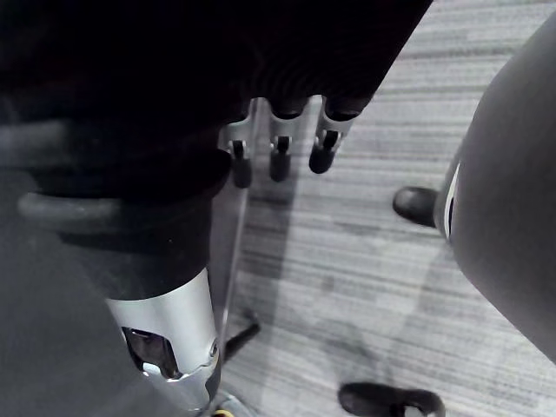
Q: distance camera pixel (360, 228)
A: 0.530 meters
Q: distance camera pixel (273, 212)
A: 0.606 meters
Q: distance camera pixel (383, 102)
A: 0.516 meters
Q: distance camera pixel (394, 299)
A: 0.505 meters
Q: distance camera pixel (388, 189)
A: 0.512 meters
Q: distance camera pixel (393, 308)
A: 0.505 meters
